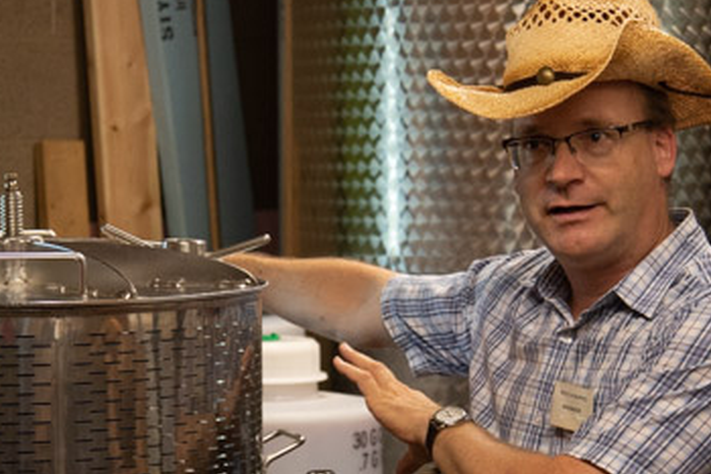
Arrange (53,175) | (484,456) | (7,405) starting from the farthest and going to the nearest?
(53,175) > (484,456) > (7,405)

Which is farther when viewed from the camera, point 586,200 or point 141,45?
point 141,45

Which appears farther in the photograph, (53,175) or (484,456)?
(53,175)

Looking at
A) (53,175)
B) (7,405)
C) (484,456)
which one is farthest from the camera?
(53,175)

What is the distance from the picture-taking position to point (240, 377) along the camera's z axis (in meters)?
2.11

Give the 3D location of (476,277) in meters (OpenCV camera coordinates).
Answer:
(0.19, 0.06, 2.70)

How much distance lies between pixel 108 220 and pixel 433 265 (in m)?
1.20

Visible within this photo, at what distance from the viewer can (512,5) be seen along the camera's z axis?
3.50 meters

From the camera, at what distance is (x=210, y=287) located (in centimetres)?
208

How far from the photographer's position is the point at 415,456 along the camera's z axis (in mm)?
2420

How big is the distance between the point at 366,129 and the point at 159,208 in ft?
3.42

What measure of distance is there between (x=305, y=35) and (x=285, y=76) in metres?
0.14

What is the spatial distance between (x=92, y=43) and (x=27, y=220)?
1.62 feet

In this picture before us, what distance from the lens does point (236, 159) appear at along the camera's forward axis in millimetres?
4741

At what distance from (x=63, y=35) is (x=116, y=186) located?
43 cm

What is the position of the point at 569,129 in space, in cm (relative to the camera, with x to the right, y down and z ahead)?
(30, -15, 237)

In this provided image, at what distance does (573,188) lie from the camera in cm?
234

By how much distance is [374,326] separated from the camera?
2876 mm

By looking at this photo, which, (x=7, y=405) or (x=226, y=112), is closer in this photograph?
(x=7, y=405)

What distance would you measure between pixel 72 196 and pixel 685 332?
2.47 meters

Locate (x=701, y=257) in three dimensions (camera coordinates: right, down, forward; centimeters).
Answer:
(48, 3, 238)

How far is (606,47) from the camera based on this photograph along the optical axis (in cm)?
229

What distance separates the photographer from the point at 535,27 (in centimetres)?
243
